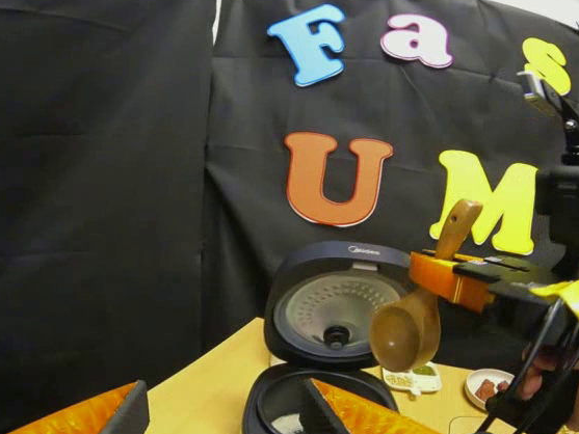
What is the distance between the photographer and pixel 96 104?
2.293 ft

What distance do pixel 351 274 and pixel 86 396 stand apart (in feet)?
3.098

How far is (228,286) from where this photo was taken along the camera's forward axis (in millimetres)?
1055

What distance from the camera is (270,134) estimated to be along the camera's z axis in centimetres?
99.6

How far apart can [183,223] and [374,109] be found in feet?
2.298

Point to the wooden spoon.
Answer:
[411,325]

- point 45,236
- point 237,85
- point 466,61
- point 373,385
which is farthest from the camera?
point 237,85

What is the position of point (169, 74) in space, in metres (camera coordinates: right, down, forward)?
(-0.334, -0.494, 0.860)

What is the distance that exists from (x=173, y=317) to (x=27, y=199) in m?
0.627

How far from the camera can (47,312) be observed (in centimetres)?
65.0

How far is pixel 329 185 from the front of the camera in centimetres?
95.9

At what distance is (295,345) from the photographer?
464 millimetres

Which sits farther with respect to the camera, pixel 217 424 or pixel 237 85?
pixel 237 85

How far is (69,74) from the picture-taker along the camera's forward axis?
24.28 inches

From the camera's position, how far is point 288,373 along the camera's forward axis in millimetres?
458

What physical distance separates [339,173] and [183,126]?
19.26 inches

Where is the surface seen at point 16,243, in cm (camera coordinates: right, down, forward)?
(-63.2, 5.7, 57.9)

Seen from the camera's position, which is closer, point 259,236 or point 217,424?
point 217,424
